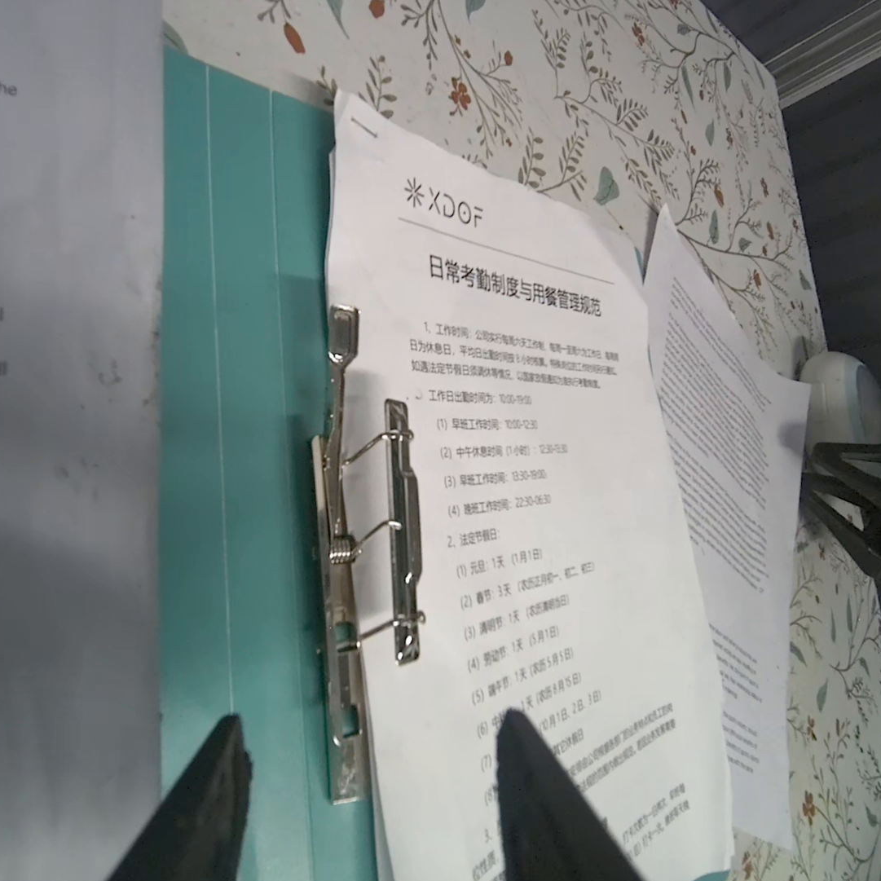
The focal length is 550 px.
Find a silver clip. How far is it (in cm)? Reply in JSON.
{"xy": [339, 547], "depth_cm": 15.8}
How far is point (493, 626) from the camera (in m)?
0.198
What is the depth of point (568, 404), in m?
0.249
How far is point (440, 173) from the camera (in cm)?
21.1
